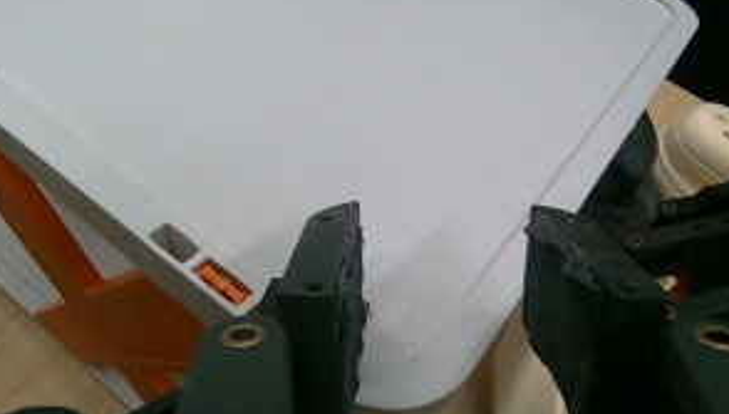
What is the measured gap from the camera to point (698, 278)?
0.673 feet

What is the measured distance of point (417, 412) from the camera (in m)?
0.093

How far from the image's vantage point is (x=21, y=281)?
10.69 inches

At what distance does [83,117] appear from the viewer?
0.138 meters

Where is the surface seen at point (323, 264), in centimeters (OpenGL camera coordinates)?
(-0.6, -0.9, -8.1)

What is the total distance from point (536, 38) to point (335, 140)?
0.096 m

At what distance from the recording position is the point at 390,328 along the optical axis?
0.102m

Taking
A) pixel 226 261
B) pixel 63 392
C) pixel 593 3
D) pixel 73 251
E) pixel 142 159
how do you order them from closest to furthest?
pixel 226 261, pixel 142 159, pixel 73 251, pixel 593 3, pixel 63 392

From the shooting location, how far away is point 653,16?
224 mm

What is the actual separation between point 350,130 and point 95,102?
6.5cm

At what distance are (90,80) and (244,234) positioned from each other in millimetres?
70

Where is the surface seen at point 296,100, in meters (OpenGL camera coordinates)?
(-0.019, 0.030, -0.156)

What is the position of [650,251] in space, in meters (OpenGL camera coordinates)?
(0.112, -0.017, -0.203)

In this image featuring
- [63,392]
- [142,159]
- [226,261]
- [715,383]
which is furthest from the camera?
[63,392]

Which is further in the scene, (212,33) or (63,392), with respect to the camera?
(63,392)

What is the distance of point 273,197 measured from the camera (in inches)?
4.98

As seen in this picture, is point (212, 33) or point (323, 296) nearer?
point (323, 296)

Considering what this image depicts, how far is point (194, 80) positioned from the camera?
0.154 meters

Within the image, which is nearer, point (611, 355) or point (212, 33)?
point (611, 355)

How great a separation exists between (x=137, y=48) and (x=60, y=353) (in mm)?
176

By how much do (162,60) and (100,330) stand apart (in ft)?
0.303

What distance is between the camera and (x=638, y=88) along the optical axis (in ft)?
0.609
